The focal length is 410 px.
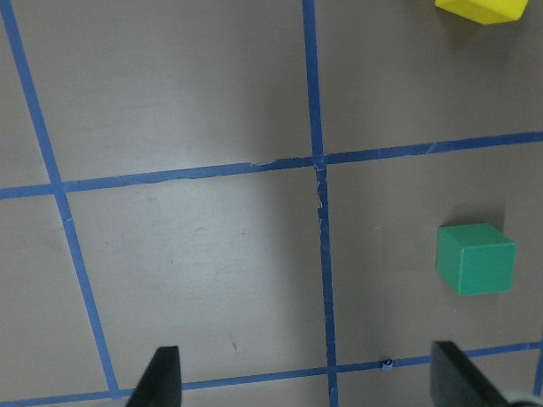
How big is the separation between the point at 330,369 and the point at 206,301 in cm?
16.0

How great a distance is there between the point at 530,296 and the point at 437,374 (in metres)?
0.372

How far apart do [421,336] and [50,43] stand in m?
0.453

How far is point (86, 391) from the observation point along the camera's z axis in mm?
448

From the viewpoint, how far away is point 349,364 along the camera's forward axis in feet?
1.488

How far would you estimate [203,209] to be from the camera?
387 millimetres

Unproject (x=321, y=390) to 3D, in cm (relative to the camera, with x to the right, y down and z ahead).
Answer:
(5.7, 21.1, 46.3)

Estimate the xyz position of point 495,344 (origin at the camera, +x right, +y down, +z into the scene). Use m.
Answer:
(0.248, 0.156, 0.455)

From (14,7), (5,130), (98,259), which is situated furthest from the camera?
(98,259)

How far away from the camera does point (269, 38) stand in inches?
13.43

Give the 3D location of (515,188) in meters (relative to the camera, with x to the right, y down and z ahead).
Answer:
(0.234, -0.015, 0.396)

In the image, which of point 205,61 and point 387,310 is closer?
point 205,61

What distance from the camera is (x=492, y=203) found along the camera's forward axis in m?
0.399

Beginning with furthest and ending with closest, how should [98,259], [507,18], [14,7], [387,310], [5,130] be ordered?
[387,310] > [98,259] > [5,130] > [14,7] > [507,18]

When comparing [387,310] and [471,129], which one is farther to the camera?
[387,310]

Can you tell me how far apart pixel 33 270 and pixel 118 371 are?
5.50 inches

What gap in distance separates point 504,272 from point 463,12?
22.4cm

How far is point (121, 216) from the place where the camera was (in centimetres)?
38.5

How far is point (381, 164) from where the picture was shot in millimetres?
381

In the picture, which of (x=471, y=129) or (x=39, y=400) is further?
(x=39, y=400)

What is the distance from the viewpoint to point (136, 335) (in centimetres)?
42.8

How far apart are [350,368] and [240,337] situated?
0.129m

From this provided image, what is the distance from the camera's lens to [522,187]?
0.396 metres
